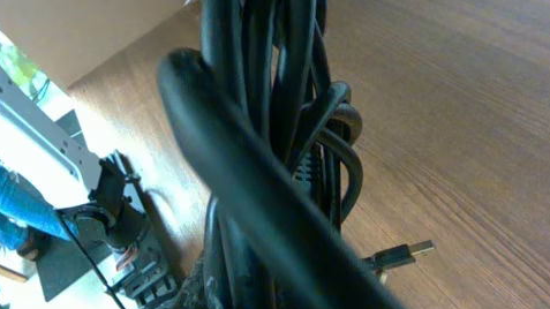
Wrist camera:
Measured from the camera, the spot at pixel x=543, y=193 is 45.7 cm away.
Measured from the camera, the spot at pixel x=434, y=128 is 54.6 cm away.
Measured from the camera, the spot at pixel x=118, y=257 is 53.4 cm away.
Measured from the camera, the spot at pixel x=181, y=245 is 55.9 cm away.
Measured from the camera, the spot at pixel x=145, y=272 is 51.0 cm away.
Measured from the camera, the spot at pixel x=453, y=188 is 49.0 cm away.
